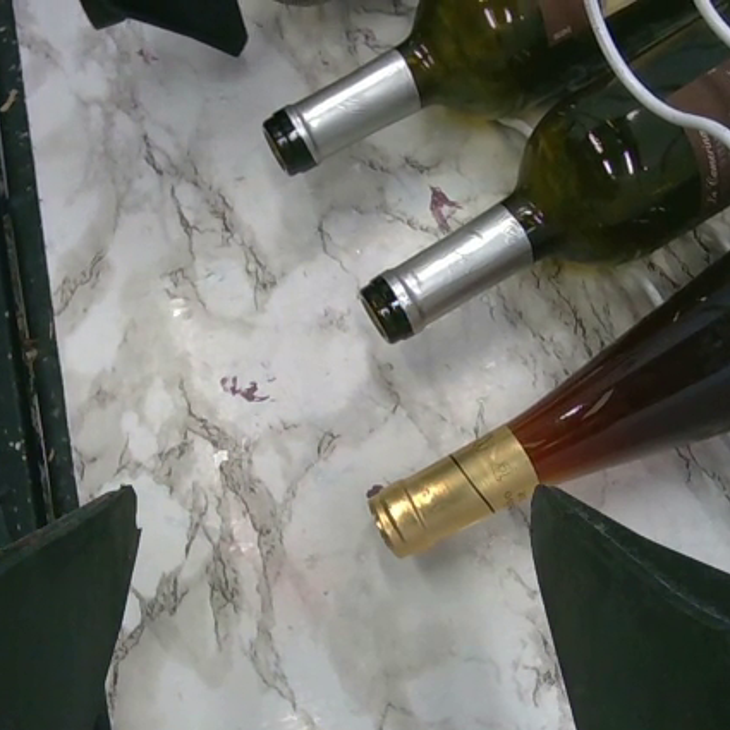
Q: With sorted(objs, key=lambda o: -o.x), would the gold cap at x=486, y=476 appear before or after a detection at the image's centre column?
A) after
B) before
A: B) before
Q: From the camera's view, which side of the gripper is the gold cap at x=486, y=476 not on, right or left?
A) left
B) right
A: A) left
Q: If you crop this photo a little at a time from the top edge, which of the olive-green wine bottle at x=486, y=59 or the gold cap at x=486, y=476 gets cut off first?
A) the olive-green wine bottle
B) the gold cap
A: A) the olive-green wine bottle
